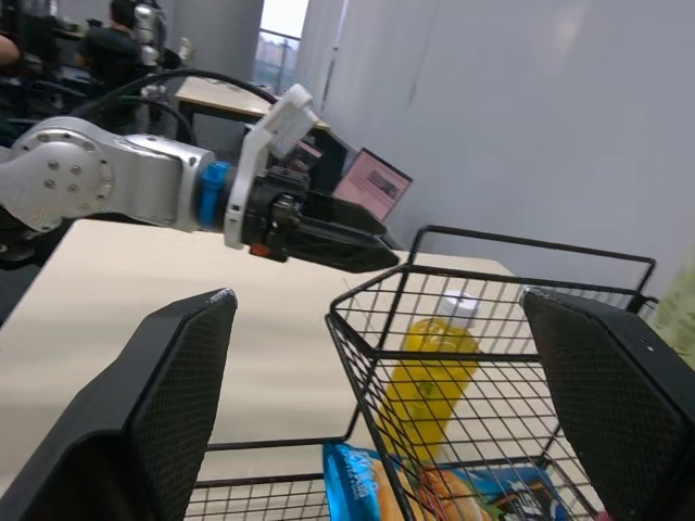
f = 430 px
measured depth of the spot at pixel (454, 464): 307mm.
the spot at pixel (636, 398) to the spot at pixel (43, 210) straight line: 306mm.
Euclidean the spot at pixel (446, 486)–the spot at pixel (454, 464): 74mm.
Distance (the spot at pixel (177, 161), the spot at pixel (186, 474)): 244mm.
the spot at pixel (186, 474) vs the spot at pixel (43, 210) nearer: The spot at pixel (186, 474).
